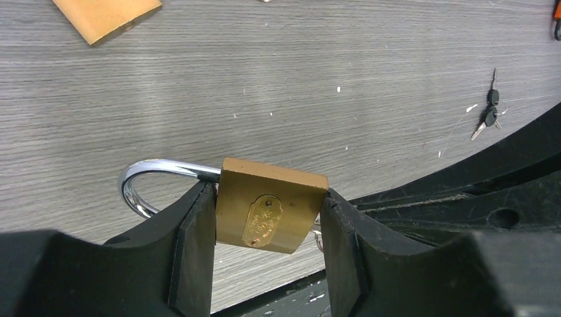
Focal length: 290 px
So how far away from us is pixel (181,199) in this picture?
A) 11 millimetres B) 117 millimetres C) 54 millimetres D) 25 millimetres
B
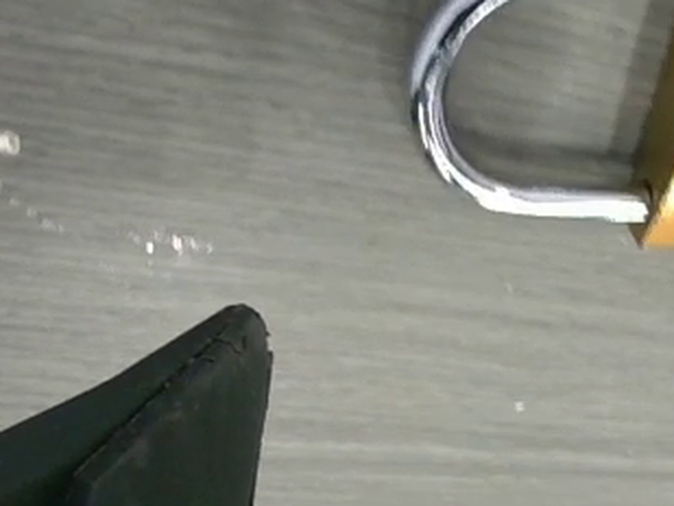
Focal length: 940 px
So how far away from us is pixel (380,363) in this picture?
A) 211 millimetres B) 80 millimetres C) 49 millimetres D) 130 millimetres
A
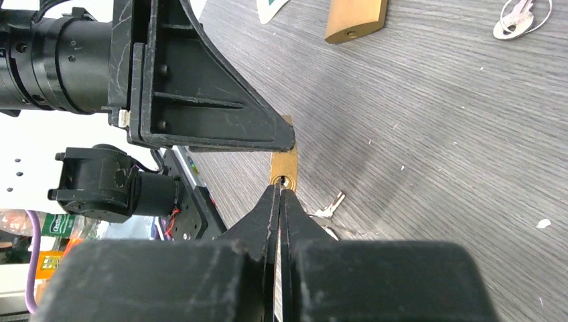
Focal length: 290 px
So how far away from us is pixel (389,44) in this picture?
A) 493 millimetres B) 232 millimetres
B
